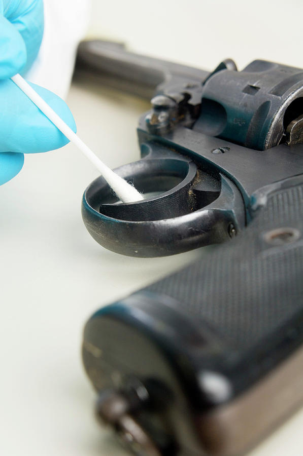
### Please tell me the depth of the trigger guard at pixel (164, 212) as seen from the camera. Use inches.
Approx. 9.1 in.

